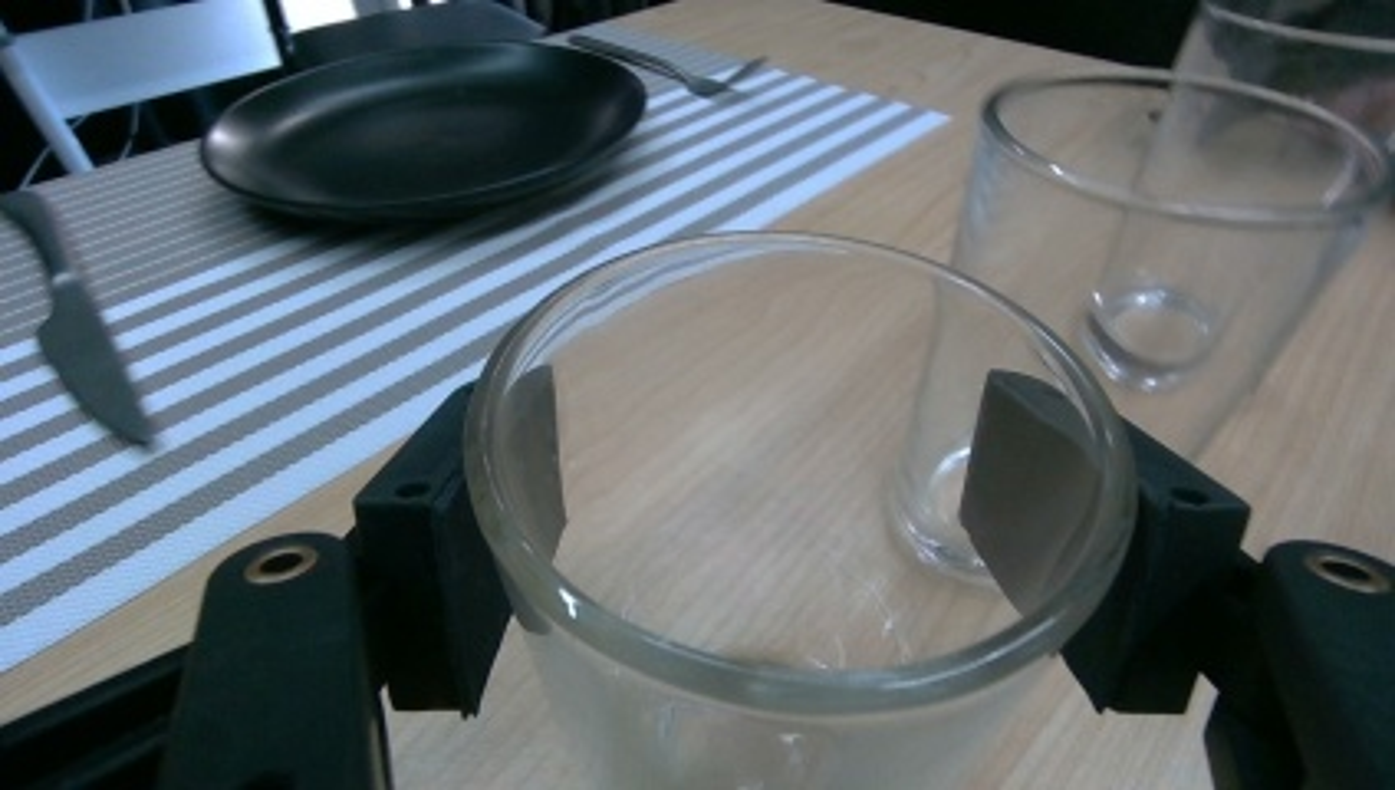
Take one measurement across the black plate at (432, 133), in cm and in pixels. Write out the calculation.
Real span: about 20.3 cm
Edge pixels: (201, 156), (643, 111)
Apparent span = sqrt((643 - 201)^2 + (156 - 111)^2) = 444 px
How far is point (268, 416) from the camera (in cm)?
23.1
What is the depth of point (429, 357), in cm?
25.2
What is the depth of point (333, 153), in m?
0.361
